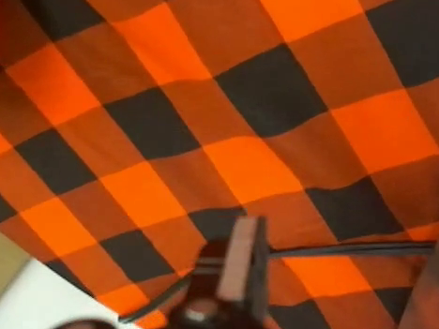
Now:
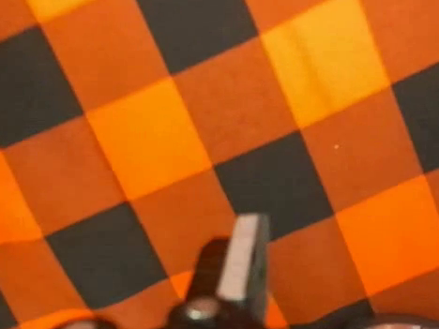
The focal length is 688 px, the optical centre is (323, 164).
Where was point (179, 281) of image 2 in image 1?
[339, 115]
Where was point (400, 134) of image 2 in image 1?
out of view
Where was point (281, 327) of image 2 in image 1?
[436, 156]
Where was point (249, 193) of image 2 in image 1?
[402, 37]
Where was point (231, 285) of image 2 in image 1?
on the gripper
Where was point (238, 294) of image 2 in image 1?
on the gripper
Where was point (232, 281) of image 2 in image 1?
on the gripper
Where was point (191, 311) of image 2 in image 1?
on the gripper
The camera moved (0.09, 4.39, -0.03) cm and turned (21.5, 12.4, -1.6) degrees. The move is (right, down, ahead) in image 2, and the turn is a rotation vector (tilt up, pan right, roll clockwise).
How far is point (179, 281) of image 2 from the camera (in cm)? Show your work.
Same point in image 1: (339, 115)
Lens distortion: small
Without the rotation = (339, 115) rotated by (-21.5, -12.4, 1.6) degrees = (181, 381)
Shift in y = 381 - 281 = 100 px
Pixels from centre = 381 - 164 = 217 px
Depth = (focal length × move down - pixels from centre × move ahead) / shift = (688 × 4.39 - 217 × (-0.03)) / 100 = (3020.32 - (-6.51)) / 100 = 3026.83 / 100 = 30.3 cm
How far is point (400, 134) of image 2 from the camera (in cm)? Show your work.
Same point in image 1: out of view, so can't triangulate
Depth by eye ≈ 27.1 cm
